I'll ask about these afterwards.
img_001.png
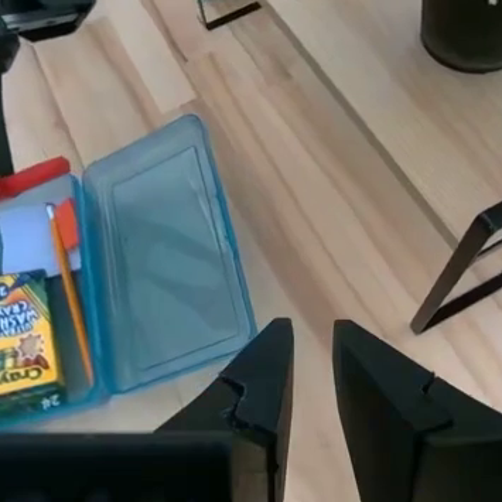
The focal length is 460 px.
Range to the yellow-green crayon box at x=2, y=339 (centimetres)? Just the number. 35.3
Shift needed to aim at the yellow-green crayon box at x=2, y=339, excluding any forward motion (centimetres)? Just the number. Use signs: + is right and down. (-22.1, 12.6)
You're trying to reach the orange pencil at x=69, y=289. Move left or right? left
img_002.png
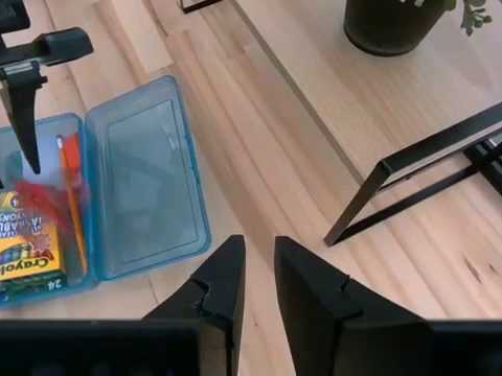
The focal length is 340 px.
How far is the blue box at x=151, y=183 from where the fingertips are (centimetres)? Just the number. 31.7
